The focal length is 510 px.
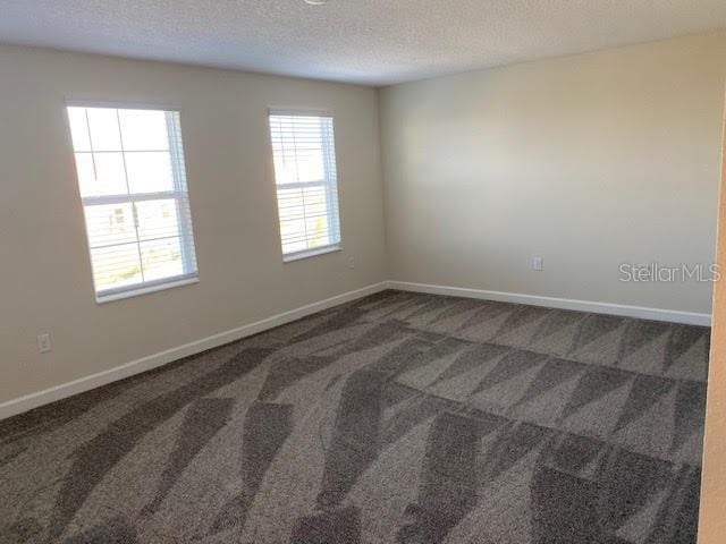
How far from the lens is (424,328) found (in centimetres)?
456

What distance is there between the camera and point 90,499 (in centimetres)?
237

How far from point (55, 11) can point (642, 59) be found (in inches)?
160

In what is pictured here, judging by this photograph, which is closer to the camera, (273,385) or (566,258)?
(273,385)

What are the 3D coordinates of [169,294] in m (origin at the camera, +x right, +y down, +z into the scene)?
(-1.52, 0.17, 4.04)

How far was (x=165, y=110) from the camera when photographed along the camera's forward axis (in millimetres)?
3896

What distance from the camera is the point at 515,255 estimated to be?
200 inches

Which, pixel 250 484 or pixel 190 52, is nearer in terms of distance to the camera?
pixel 250 484

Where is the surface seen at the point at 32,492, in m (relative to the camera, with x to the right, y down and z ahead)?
(-1.58, 1.05, 2.45)

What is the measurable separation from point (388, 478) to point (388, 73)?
12.0 feet

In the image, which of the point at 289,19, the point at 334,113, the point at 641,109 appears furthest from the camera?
the point at 334,113

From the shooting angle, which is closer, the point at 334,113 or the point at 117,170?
the point at 117,170

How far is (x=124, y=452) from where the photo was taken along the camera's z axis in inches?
109

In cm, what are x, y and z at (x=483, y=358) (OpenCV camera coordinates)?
(89, 64, 378)

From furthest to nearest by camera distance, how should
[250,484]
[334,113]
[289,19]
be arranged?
[334,113] > [289,19] > [250,484]

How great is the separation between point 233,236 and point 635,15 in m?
3.33

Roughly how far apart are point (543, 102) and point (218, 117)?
2.85 meters

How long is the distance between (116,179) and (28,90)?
75 centimetres

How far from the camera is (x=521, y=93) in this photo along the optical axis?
4.72m

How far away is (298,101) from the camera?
4.85 m

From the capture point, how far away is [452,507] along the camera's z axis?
7.16ft

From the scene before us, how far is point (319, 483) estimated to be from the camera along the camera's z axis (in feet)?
7.84

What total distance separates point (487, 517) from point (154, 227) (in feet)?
10.2
